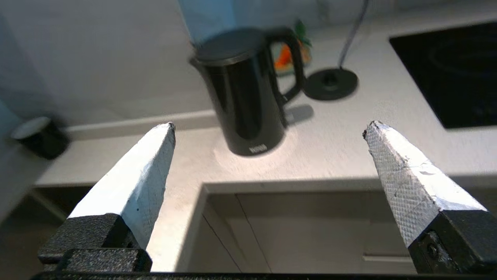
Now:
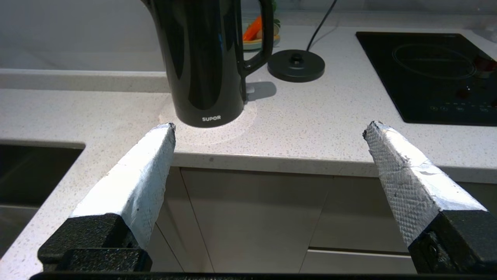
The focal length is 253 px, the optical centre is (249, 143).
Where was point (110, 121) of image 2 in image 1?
[175, 158]
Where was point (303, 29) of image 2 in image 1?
[334, 43]
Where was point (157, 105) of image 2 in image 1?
[211, 139]
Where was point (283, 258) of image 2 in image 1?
[339, 265]
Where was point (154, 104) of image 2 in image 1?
[209, 139]
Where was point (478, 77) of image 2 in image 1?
out of view
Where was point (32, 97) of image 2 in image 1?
[115, 144]
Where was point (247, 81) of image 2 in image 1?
[286, 107]
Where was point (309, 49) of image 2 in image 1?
[342, 65]
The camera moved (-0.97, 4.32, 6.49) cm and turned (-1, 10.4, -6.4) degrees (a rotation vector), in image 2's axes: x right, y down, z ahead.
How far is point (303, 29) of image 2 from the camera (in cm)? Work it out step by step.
Match in image 1: (334, 43)
Lens distortion: small
With the camera's turn undone = (334, 43) rotated by (1, -10.4, 6.4) degrees = (296, 50)
Shift in y = 50 - 29 = 21 px
Pixels from centre = 50 - 143 = -93 px
Depth = (focal length × move down - pixels from centre × move ahead) / shift = (253 × 4.32 - (-93) × 6.49) / 21 = (1092.96 - (-603.57)) / 21 = 1696.53 / 21 = 80.8 cm
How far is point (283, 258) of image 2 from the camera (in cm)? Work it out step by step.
Match in image 1: (339, 265)
Lens distortion: small
With the camera's turn undone = (339, 265) rotated by (1, -10.4, 6.4) degrees = (277, 261)
Shift in x = 277 - 283 = -6 px, too small to triangulate
Estimated depth ≈ 75.9 cm
